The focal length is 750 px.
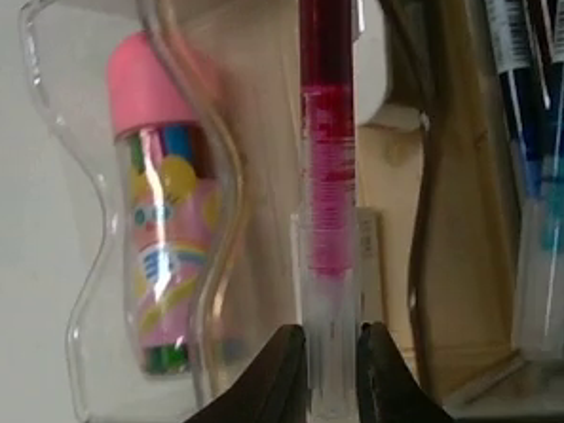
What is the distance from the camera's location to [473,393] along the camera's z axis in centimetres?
23.3

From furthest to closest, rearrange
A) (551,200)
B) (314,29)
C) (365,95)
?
(365,95) > (551,200) > (314,29)

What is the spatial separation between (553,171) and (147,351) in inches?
6.22

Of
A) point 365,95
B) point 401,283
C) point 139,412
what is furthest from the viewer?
point 139,412

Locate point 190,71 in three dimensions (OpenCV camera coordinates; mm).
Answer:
(-29, -45, 248)

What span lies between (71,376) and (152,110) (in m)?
0.175

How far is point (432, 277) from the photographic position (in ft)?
0.818

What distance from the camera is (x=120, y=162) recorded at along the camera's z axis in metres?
0.296

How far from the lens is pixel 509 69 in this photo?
8.64 inches

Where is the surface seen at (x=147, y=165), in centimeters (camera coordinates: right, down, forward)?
(-4.9, -1.7, 28.6)

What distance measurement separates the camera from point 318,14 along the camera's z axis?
0.447 feet

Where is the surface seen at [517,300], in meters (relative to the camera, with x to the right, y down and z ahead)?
(0.070, 0.026, 0.216)

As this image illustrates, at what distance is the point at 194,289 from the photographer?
275 millimetres

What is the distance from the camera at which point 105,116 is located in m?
0.311

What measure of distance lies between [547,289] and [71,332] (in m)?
0.259

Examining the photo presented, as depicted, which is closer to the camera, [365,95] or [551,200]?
[551,200]

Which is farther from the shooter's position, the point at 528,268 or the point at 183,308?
the point at 183,308

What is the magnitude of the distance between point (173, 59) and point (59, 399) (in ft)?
0.764

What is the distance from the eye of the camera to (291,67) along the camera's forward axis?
284 mm

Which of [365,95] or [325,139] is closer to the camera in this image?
[325,139]

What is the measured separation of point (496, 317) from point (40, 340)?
10.69 inches

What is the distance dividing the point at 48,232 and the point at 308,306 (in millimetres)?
293

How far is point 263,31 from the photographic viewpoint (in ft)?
0.941
